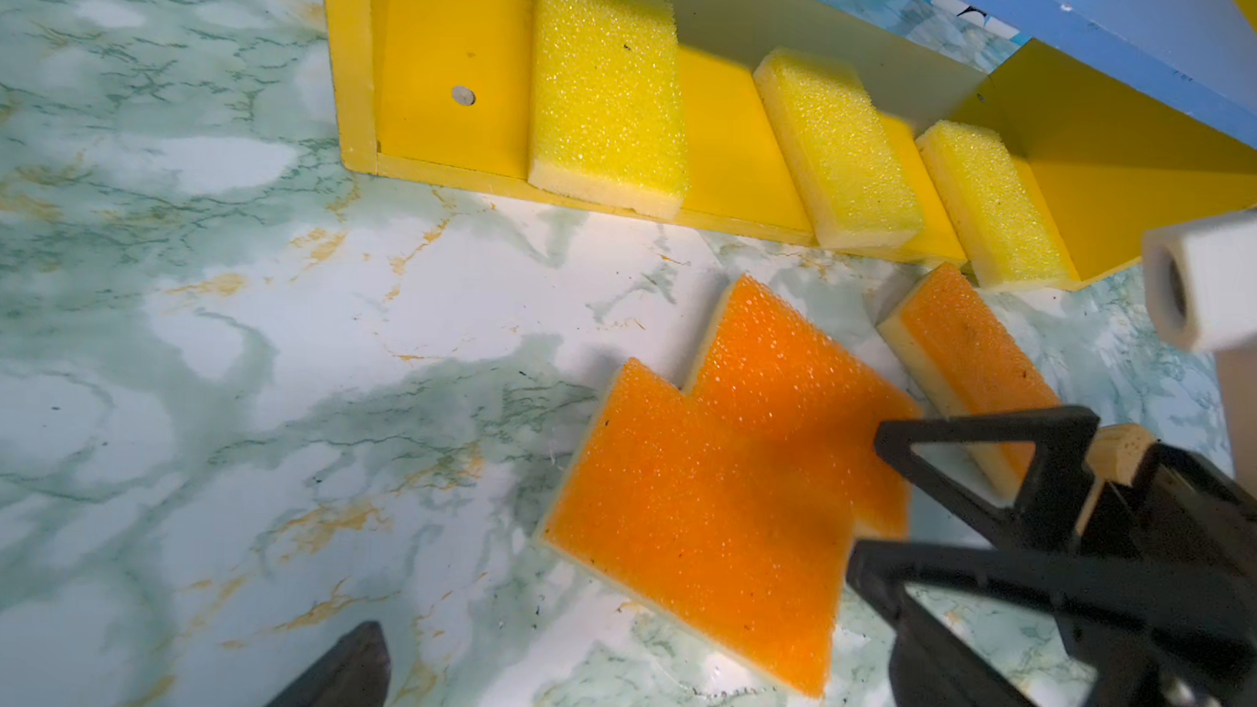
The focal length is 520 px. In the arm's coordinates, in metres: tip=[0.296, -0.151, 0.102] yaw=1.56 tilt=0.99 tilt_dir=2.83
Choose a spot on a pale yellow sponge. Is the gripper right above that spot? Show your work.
Pale yellow sponge: pixel (607, 145)
Going straight down, the gripper lands at: (512, 639)
Gap right in the picture ≈ 0.013 m
Gap up in the picture ≈ 0.176 m
Picture right, in the arm's axes = (cos(yaw), sin(yaw)) = (cos(1.56), sin(1.56)) = (0.011, 1.000)
Picture up, in the arm's axes = (-sin(yaw), cos(yaw)) = (-1.000, 0.011)
Move = gap right * picture right + gap up * picture up = 0.013 * (0.011, 1.000) + 0.176 * (-1.000, 0.011) = (-0.176, 0.015) m
Goal = tip + move = (0.296, -0.151) + (-0.176, 0.015) = (0.120, -0.136) m
Distance to move = sqrt((-0.176)^2 + 0.015^2) = 0.177 m
Lined up (within 0.02 m)? 0.177 >= 0.02, so no
